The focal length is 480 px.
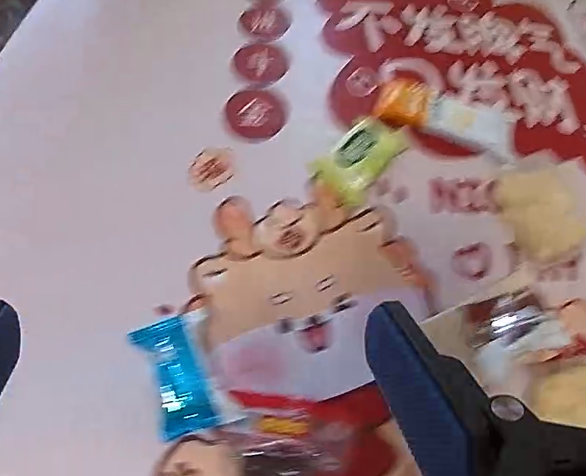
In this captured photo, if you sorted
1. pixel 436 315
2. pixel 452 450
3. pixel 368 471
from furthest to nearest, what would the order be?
pixel 436 315
pixel 368 471
pixel 452 450

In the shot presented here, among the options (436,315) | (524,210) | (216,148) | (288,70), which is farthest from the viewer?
(288,70)

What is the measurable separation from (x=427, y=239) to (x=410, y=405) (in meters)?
0.263

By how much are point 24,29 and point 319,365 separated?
499mm

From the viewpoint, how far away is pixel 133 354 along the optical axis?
29.8 centimetres

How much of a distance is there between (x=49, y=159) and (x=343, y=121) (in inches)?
10.16

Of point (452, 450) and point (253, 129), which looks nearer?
point (452, 450)

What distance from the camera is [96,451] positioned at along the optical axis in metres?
0.265

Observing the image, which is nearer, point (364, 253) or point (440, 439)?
point (440, 439)

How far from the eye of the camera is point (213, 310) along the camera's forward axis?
31.7 cm

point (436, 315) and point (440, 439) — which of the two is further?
point (436, 315)

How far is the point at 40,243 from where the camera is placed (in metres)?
0.334

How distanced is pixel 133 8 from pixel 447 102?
0.359 metres

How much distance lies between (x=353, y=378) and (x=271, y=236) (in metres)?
0.116

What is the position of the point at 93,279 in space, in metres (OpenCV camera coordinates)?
(-0.141, 0.032, 0.322)

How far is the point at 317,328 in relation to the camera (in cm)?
31.3

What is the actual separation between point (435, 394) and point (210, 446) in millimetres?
223

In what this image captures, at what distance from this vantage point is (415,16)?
478mm

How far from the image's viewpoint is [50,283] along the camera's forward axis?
0.319m

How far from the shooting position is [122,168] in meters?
0.370

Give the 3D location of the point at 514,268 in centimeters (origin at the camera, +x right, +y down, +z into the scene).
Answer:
(16.9, 2.6, 33.7)

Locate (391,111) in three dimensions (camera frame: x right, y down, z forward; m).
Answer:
(0.084, -0.101, 0.382)

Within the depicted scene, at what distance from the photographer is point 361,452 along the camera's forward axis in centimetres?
27.6
